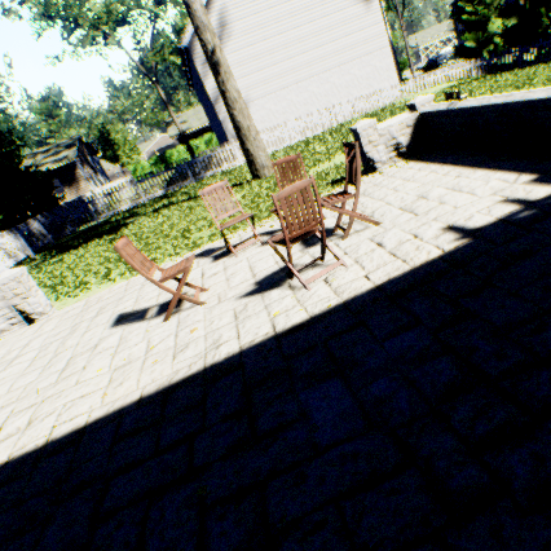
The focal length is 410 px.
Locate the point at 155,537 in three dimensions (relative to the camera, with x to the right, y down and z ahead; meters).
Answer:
(-0.69, 1.54, 2.45)

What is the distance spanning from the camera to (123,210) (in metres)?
22.9

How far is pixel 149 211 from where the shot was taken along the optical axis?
63.6 feet

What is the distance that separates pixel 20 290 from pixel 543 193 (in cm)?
870

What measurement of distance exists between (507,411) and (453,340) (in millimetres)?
788

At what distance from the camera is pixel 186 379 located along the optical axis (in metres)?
4.02

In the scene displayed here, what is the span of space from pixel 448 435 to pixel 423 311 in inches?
53.8

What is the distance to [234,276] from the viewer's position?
6.24 meters

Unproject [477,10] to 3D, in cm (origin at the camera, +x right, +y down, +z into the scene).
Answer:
(1380, -1785, 2771)

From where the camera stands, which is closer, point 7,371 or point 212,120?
point 7,371

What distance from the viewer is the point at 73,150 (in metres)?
44.6

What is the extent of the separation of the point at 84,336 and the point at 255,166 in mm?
9319

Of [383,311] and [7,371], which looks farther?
[7,371]

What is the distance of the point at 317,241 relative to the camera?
20.2ft

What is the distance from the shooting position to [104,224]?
2068 centimetres

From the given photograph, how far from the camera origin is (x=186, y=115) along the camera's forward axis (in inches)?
2139

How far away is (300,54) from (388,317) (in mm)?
22589

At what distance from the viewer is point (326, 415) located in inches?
107

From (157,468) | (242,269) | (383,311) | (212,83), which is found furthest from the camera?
(212,83)

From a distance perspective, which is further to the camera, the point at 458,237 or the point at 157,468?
the point at 458,237

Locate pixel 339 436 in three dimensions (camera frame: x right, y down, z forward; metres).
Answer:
(0.41, 1.02, 2.51)

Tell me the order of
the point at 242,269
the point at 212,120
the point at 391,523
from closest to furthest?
the point at 391,523, the point at 242,269, the point at 212,120

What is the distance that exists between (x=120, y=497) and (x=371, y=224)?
4433 mm
